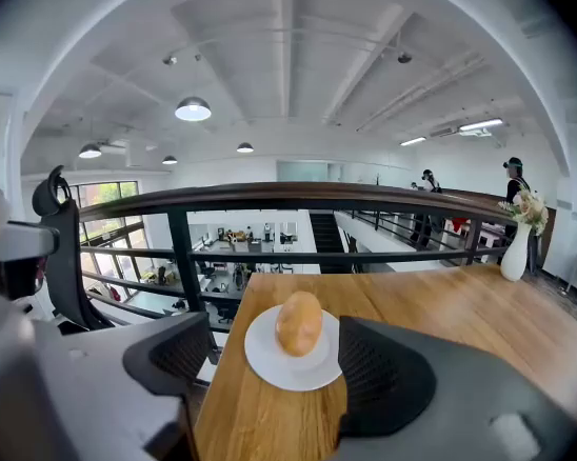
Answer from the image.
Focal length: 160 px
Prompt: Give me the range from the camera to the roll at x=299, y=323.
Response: about 0.18 metres

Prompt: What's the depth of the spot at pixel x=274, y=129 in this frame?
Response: about 5.25 metres

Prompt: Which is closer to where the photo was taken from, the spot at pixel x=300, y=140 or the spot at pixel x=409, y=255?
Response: the spot at pixel x=409, y=255

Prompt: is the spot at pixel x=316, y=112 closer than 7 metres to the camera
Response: yes

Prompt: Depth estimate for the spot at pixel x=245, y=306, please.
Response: about 0.28 metres

